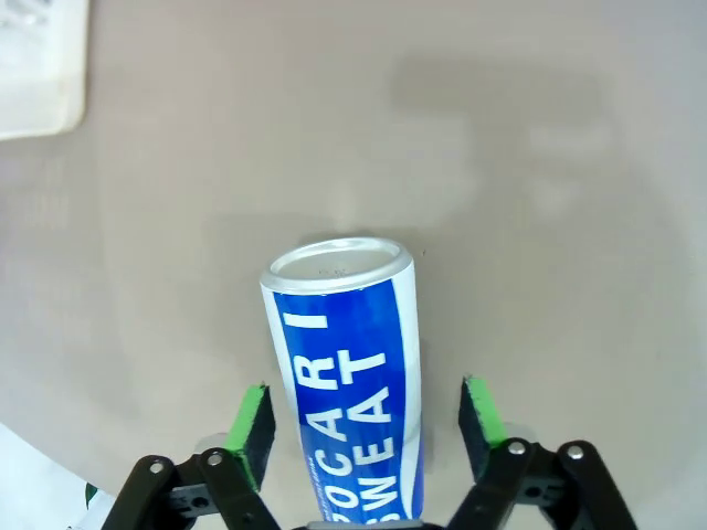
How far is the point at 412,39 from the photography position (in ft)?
0.412

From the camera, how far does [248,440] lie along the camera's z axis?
10.9 cm

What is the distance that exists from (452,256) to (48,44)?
0.704 ft

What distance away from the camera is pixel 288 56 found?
0.137 metres

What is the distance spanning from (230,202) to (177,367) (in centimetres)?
10.6

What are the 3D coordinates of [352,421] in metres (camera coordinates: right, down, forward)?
(0.000, 0.048, 0.126)

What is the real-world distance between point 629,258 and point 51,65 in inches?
10.83

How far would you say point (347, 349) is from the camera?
0.118 m

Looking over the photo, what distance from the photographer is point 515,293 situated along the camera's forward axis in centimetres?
15.0

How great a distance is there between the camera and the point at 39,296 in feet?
0.740

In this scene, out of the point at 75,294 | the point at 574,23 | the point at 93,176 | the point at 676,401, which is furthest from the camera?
the point at 75,294

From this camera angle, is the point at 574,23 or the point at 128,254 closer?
the point at 574,23

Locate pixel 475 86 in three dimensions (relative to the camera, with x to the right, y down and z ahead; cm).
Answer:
(4.3, -6.7, 12.7)

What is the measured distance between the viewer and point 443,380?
0.171 metres

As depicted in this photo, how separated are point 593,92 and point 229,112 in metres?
0.142

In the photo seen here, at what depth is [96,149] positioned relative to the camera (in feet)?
0.563

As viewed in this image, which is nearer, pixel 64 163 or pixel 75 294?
pixel 64 163

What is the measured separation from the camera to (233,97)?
148 millimetres

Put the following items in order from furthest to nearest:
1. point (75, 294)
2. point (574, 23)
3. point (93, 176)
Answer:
point (75, 294) → point (93, 176) → point (574, 23)

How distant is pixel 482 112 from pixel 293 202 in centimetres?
8.1

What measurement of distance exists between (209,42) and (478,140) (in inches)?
4.60

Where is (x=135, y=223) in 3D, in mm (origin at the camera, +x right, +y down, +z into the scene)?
(-111, -26, 181)

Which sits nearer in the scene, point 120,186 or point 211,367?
point 120,186
